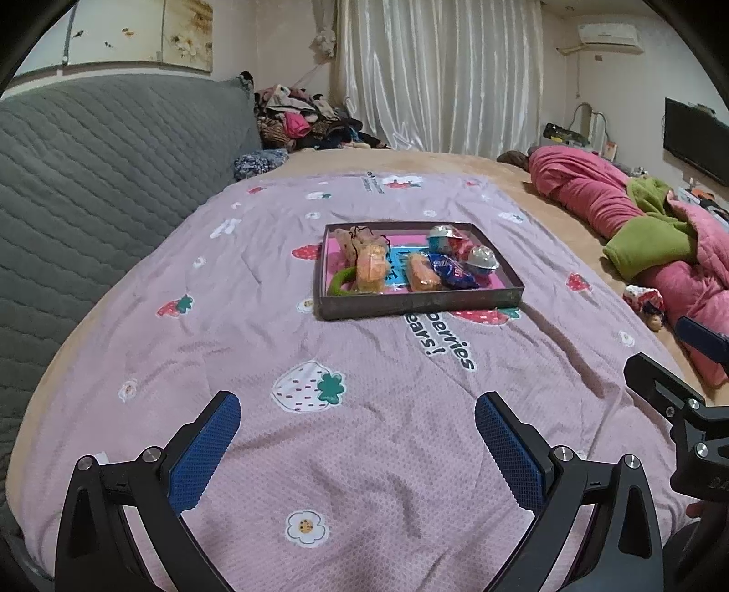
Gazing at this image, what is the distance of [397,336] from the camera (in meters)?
0.345

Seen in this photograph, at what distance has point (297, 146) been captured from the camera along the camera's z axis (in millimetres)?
1577

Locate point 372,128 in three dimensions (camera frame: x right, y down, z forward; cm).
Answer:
(11.4, -164.0, 213.1)

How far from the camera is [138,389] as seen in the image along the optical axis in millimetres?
248

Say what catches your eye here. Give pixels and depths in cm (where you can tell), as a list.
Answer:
- shallow dark tray [417,304]: 37.4 cm
- pink strawberry blanket [319,346]: 32.7 cm
- grey quilted headboard [91,182]
- blue snack packet [454,271]: 38.3 cm
- plush toy [353,239]: 44.4 cm
- green ring [340,280]

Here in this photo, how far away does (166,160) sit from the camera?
63.2 centimetres

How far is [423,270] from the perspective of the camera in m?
0.405

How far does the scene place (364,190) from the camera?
753mm

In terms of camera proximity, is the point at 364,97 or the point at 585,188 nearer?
the point at 585,188

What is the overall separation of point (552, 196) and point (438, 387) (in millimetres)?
984

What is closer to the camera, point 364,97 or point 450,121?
point 364,97

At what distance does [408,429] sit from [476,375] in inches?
4.01

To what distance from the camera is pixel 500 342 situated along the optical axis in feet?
1.056

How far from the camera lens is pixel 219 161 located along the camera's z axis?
3.159 ft

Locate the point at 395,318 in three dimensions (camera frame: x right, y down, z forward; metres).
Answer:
(0.047, 0.009, 0.374)

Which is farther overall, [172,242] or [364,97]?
[364,97]

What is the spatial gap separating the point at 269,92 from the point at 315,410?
221.5 centimetres

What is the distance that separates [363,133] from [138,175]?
191.7 centimetres
